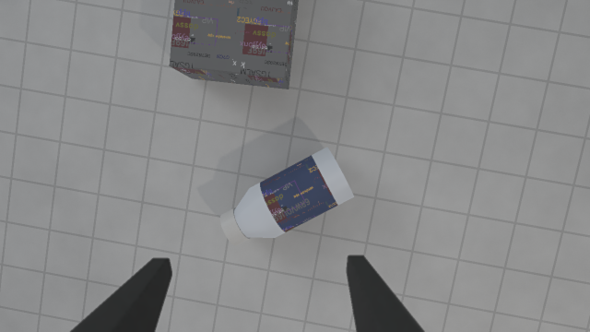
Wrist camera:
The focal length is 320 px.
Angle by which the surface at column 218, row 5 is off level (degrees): 0
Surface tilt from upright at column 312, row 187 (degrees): 84
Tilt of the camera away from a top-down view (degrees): 5
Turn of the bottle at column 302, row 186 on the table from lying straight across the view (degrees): 28
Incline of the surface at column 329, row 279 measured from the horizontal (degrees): 0
